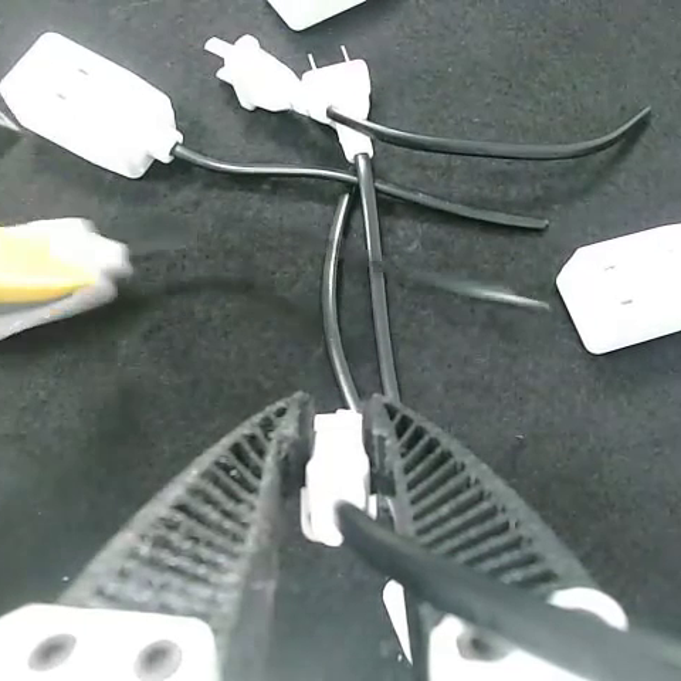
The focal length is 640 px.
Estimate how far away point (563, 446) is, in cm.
19.1
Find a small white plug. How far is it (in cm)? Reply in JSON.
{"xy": [335, 475], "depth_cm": 11.8}
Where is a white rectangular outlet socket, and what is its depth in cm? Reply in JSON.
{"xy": [654, 284], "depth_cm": 19.0}
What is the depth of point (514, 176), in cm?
22.4
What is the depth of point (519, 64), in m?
0.24
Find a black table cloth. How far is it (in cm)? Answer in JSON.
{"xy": [676, 481], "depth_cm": 18.7}
